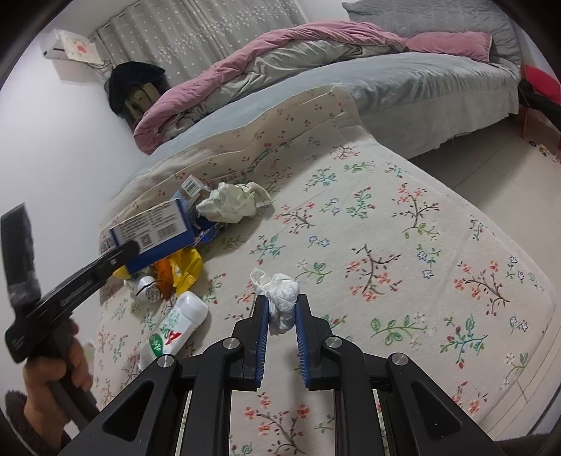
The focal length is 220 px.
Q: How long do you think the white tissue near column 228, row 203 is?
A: Roughly 95mm at its longest.
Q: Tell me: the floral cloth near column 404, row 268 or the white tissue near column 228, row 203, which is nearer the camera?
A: The floral cloth, by the look of it.
